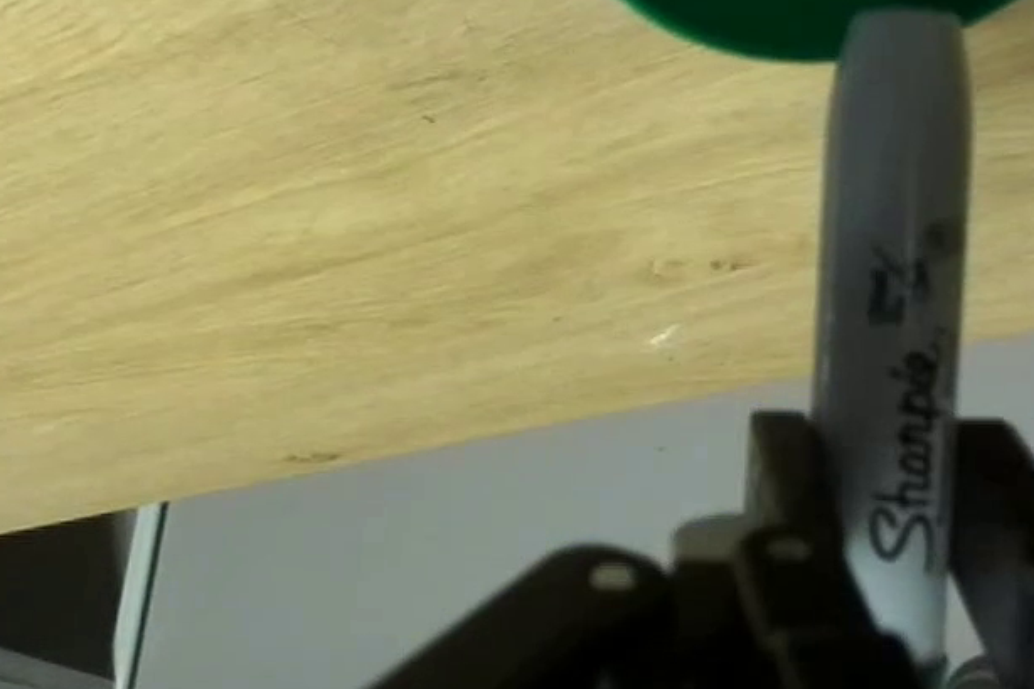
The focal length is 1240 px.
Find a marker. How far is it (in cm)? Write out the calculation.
Location: (900, 103)
Endpoints: (817, 331), (959, 339)
Apparent size = √((959 − 817)² + (339 − 331)²) = 142 px
Actual size ≈ 1.8 cm
Distance from the camera = focal length × actual size / apparent size = 1240 × 1.8 / 142 = 15.7 cm
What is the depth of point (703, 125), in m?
0.36
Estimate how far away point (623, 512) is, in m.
0.92
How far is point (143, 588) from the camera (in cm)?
115.9
